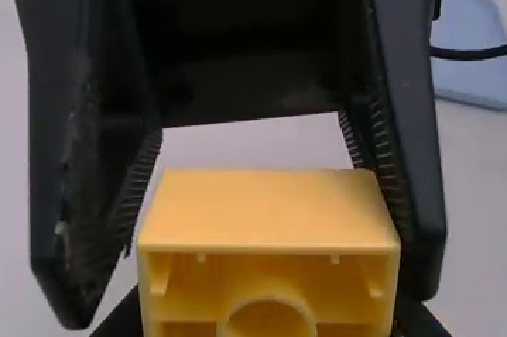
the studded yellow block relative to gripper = 0 centimeters right, 2 centimeters up and 2 centimeters back
